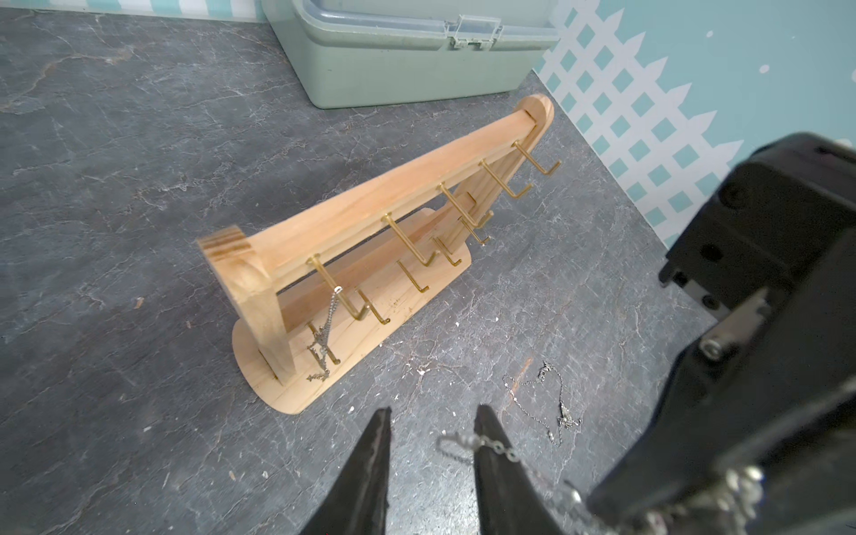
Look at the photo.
Lining up the fingers on the jewelry display stand at (322, 248) means moving them 0.044 meters to the left and 0.037 meters up.
The hook at (515, 143) lies roughly 0.180 meters from the fingertips.
Right now, the grey-green box at (381, 52) is 0.373 meters from the gripper tips.
The approach-axis offset between the TCP and the jewelry display stand at (322, 248) is 0.048 meters.
